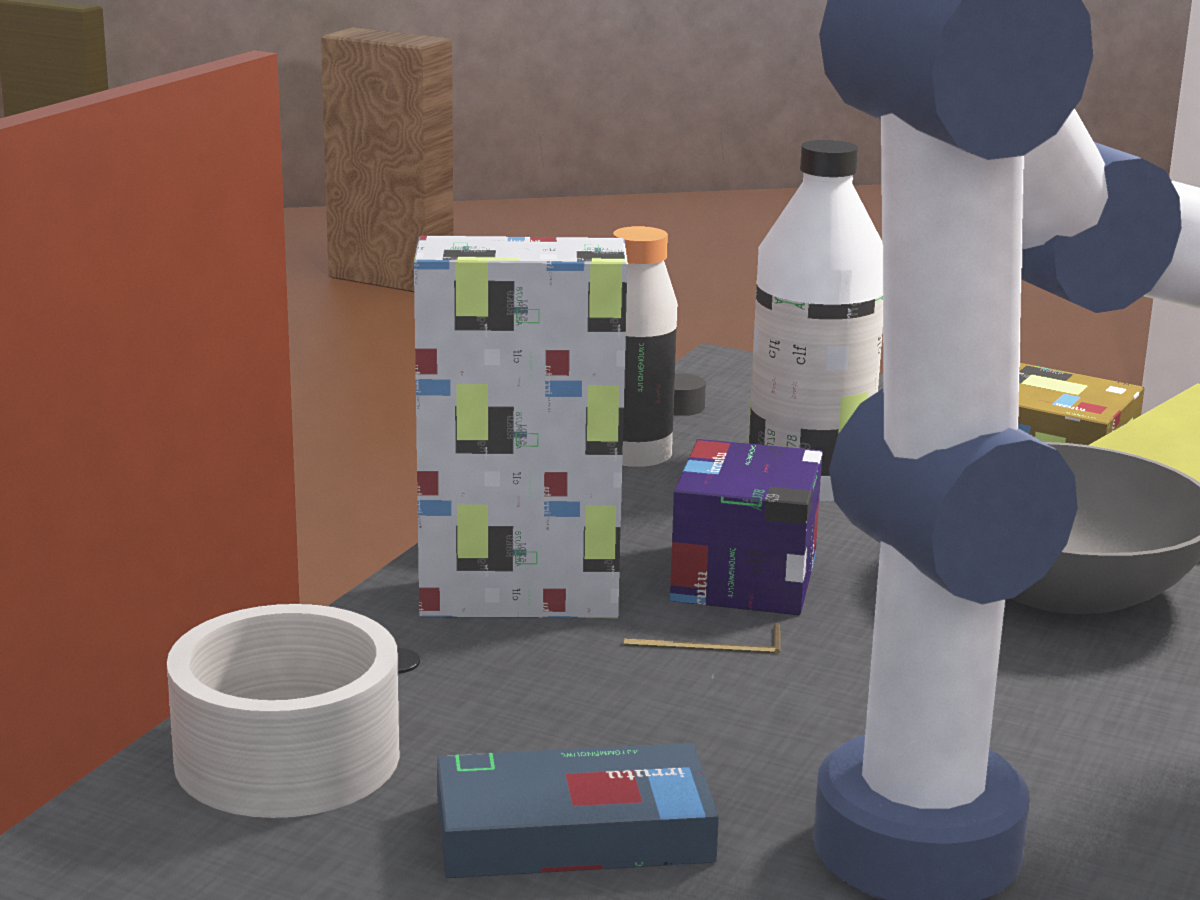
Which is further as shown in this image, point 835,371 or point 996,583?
point 835,371

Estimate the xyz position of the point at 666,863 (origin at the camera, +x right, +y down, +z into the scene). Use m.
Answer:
(0.025, 0.158, 0.758)

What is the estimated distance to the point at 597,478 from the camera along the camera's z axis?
92.4 centimetres

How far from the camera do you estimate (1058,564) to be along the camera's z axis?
91.8 cm

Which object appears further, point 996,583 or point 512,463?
point 512,463

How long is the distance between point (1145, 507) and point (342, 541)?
5.266 ft

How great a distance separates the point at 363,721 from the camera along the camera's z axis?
0.79 meters

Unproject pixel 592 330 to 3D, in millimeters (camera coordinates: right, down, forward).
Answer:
(-3, -54, 897)

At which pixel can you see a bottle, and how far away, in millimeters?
[648,349], 1105 millimeters

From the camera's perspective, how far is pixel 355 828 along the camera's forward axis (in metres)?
0.78

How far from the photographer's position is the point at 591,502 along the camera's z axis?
3.047ft

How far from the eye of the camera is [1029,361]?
10.501 feet

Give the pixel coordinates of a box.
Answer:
(745, 526)

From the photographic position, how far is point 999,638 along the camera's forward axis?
723 millimetres

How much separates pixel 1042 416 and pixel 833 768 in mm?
452

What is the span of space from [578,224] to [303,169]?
56.4 cm

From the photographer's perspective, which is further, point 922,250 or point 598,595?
point 598,595

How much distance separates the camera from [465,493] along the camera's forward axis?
0.93 m

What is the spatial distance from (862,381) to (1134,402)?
0.683 feet
